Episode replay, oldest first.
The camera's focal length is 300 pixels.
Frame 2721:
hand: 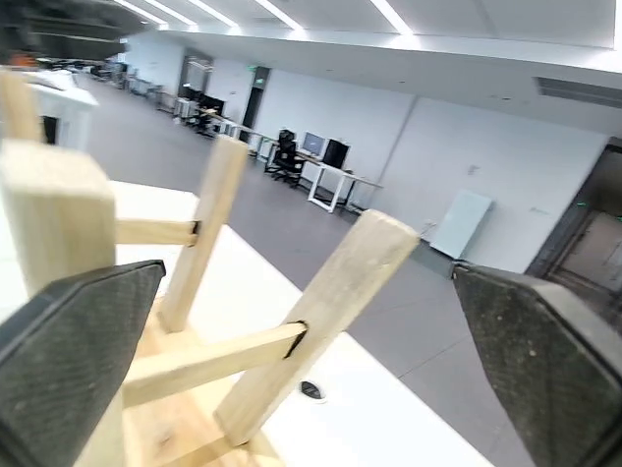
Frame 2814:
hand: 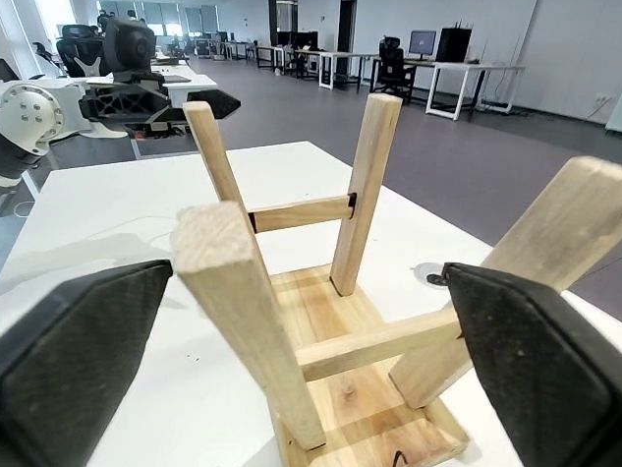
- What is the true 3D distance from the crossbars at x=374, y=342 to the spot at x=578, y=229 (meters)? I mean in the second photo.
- 0.093 m
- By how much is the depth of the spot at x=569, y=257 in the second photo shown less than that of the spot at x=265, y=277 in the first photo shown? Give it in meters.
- 0.430 m
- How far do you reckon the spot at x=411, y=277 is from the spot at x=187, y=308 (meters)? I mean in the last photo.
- 0.285 m
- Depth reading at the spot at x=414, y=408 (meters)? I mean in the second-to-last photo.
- 0.366 m
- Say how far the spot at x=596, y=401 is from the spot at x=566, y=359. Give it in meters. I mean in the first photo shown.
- 0.008 m
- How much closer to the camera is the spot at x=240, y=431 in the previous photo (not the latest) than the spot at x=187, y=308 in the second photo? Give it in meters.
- 0.111 m
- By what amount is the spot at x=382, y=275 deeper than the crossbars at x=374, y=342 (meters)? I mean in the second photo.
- 0.255 m
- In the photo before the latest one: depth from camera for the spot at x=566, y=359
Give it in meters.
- 0.053 m
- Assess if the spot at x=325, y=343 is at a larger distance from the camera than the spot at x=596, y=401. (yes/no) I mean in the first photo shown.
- Yes
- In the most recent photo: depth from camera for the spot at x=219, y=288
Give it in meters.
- 0.069 m
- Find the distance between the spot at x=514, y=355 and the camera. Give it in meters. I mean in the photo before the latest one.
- 0.066 m
